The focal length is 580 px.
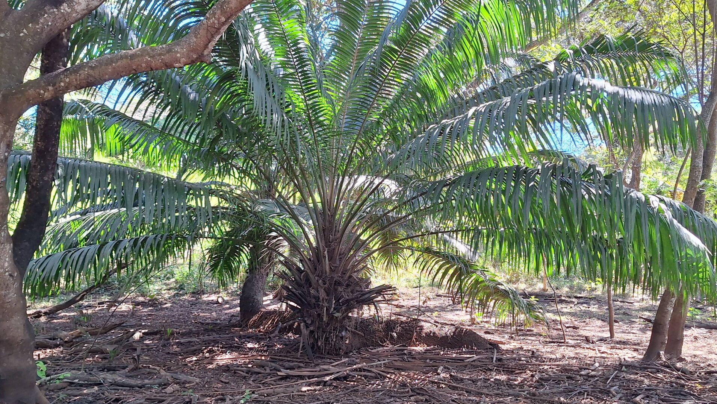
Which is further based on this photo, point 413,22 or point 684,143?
point 413,22

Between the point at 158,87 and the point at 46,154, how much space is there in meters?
1.41

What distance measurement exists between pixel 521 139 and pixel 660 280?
1450mm

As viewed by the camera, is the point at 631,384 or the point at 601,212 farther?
the point at 631,384

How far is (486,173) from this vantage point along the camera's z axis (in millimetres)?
4365

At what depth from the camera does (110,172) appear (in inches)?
171

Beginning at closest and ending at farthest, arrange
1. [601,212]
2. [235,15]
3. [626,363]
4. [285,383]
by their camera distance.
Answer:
[235,15] → [601,212] → [285,383] → [626,363]

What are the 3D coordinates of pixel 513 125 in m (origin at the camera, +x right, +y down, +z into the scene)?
(1.13, -0.56, 4.19)

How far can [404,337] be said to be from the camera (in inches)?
251

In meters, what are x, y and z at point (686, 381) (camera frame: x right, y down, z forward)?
(2.89, 1.58, 5.03)

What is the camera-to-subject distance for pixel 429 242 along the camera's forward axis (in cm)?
660

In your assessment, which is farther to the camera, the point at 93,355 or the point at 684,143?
the point at 93,355

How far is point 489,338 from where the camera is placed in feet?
23.2

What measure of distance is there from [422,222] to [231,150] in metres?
1.90

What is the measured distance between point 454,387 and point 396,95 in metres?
2.53

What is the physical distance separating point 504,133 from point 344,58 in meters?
1.73

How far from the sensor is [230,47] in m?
4.53

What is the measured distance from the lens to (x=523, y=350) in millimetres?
6349

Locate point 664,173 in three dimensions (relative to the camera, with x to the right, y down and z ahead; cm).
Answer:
(701, -65, 1313)

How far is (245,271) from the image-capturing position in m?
6.86

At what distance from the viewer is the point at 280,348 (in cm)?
586

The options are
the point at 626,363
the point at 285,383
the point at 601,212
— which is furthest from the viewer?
the point at 626,363

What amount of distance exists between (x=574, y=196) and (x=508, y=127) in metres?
0.65
